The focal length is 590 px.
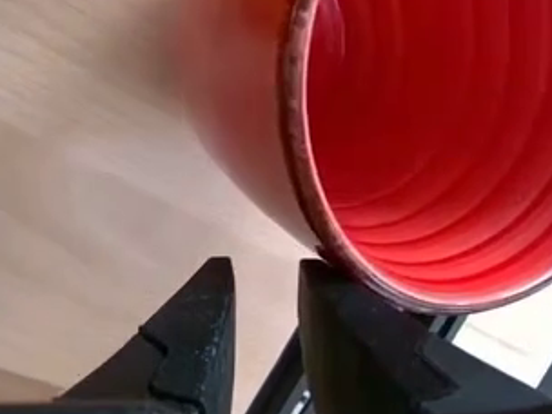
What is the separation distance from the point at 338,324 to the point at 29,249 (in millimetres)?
121

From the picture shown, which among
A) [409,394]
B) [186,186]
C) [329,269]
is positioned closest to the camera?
[409,394]

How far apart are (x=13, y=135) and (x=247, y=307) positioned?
0.335 feet

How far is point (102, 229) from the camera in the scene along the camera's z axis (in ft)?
0.597

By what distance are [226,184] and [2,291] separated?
0.078 m

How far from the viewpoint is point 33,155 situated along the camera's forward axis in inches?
6.52

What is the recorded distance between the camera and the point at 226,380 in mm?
80

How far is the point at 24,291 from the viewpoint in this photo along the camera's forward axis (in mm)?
177

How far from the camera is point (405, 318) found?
81mm

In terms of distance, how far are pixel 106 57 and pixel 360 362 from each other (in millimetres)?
124

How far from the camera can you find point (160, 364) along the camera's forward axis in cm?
6.5

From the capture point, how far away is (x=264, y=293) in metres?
0.217

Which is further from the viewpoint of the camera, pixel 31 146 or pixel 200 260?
pixel 200 260

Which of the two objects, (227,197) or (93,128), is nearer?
(93,128)

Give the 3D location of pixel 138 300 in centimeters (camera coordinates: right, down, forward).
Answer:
(-4.6, 3.1, 19.6)

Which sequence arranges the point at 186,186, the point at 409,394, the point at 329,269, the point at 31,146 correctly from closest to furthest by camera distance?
the point at 409,394, the point at 329,269, the point at 31,146, the point at 186,186

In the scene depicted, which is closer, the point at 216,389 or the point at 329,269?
the point at 216,389

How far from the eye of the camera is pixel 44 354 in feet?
0.613

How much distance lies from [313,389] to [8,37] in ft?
0.399

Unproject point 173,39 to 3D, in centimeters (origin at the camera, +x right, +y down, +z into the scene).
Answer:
(-3.1, -5.0, 17.3)

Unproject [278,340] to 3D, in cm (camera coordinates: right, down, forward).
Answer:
(0.0, 5.1, 22.8)

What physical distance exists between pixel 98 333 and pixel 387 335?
14.0 cm

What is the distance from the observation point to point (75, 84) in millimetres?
165
